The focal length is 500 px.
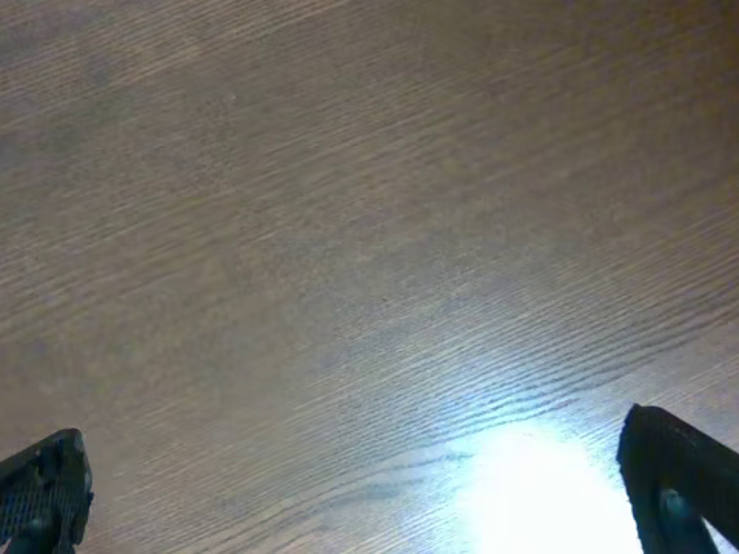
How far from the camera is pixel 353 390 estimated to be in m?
0.291

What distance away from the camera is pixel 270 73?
0.914 feet

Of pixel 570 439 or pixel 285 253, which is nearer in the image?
pixel 285 253

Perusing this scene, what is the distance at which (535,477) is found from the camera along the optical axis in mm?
317

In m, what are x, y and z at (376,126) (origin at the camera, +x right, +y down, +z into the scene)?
(0.003, -0.088, 0.293)

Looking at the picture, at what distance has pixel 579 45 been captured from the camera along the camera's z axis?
322mm

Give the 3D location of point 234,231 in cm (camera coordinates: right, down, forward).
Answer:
(-7.6, -2.6, 27.5)

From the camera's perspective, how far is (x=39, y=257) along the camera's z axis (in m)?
0.252

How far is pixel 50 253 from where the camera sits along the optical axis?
0.253 meters

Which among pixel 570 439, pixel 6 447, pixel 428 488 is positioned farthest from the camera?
pixel 570 439

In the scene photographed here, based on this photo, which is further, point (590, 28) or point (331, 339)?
point (590, 28)

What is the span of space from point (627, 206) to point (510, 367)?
127 mm

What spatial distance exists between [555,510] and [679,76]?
28.9cm

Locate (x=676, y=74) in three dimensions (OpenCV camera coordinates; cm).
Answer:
(19.8, -13.1, 33.7)

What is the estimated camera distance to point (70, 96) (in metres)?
0.255

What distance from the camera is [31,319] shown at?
251 millimetres

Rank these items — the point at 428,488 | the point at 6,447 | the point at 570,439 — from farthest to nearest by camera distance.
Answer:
the point at 570,439, the point at 428,488, the point at 6,447

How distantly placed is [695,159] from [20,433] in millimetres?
438

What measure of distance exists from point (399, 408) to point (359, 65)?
0.202 m

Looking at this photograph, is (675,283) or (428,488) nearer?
(428,488)

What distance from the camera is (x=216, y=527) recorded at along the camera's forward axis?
10.79 inches

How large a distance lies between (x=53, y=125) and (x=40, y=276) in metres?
0.081

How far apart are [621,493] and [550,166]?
0.695 feet
